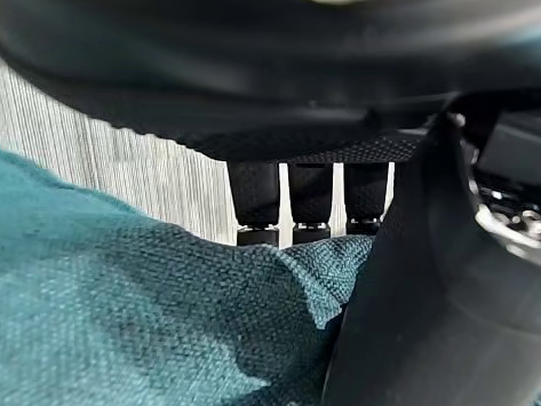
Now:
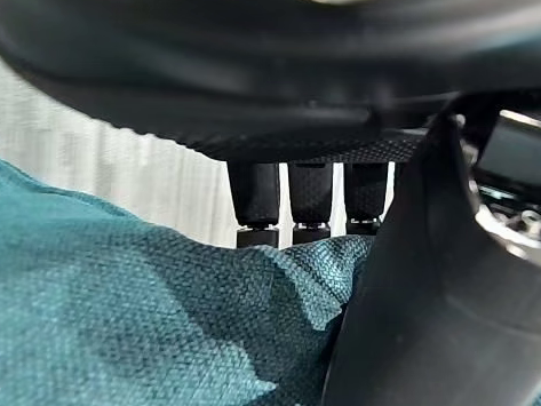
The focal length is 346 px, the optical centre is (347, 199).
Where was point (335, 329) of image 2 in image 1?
on the gripper
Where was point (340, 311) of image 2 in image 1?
on the gripper
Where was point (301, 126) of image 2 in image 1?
on the gripper
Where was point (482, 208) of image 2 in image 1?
on the gripper
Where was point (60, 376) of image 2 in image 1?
moved
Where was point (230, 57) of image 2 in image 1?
on the gripper
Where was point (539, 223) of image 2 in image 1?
on the gripper
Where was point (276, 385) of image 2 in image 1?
moved
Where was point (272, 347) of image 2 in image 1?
moved
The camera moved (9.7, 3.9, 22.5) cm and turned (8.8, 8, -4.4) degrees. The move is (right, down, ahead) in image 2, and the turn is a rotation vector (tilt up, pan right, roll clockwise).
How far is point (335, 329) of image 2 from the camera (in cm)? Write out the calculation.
Same point in image 1: it moves with the camera, so can't triangulate
Depth ≈ 7.9 cm
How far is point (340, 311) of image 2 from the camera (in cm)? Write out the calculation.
Same point in image 1: it moves with the camera, so can't triangulate
Depth ≈ 8.0 cm
